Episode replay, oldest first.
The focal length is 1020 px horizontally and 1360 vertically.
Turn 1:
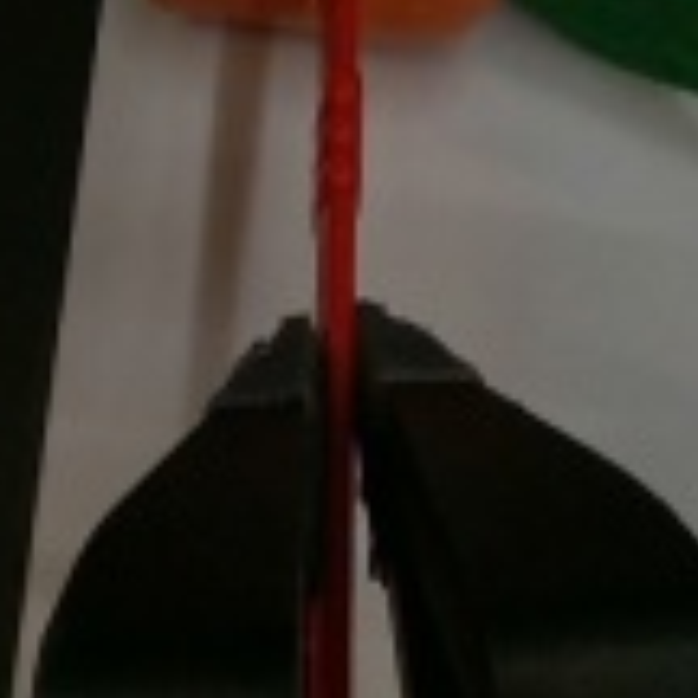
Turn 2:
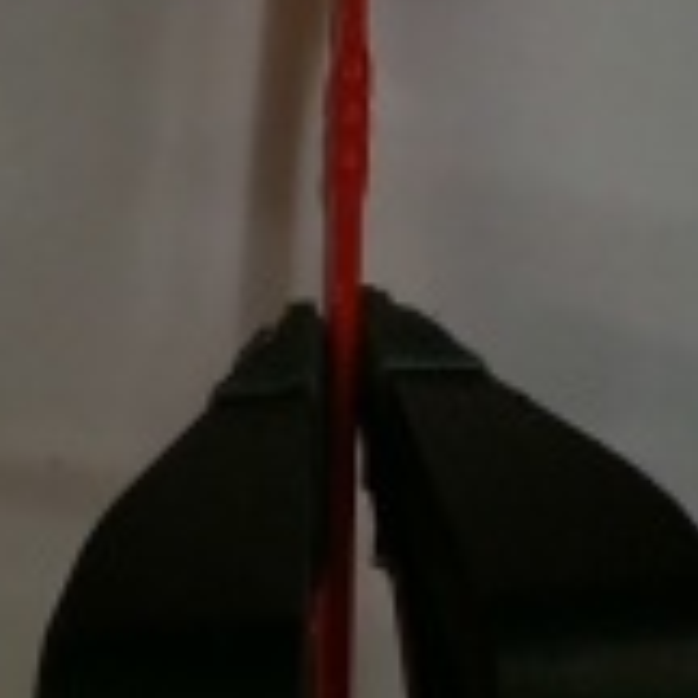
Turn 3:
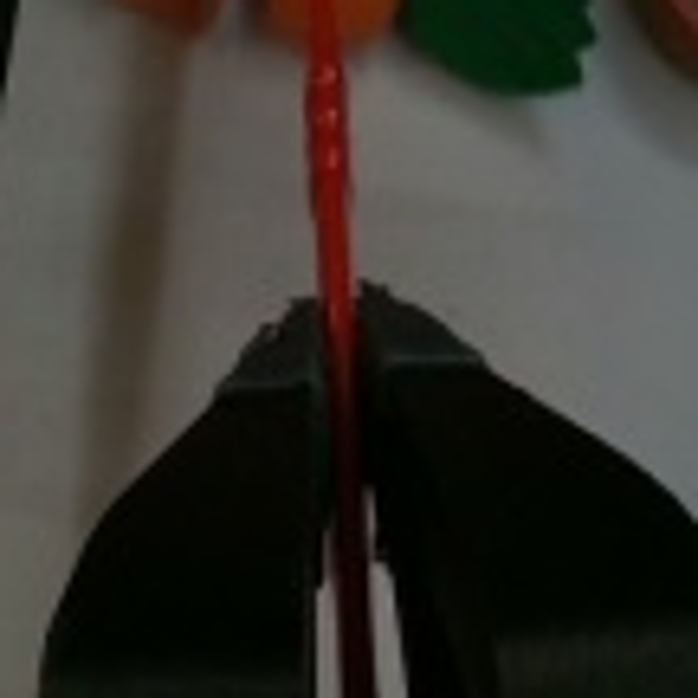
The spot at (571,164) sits 297 mm from the camera.
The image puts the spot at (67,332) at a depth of 285 mm.
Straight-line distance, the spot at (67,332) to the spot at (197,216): 44 mm.
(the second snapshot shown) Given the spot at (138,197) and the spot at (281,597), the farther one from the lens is the spot at (138,197).
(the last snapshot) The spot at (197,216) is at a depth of 292 mm.
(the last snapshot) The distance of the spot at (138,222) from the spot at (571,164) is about 126 mm.
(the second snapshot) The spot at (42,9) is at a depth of 195 mm.
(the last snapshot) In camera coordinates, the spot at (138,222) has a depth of 292 mm.
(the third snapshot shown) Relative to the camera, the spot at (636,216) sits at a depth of 294 mm.
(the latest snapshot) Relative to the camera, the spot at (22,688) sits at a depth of 266 mm.
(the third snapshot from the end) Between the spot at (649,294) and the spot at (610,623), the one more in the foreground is the spot at (610,623).
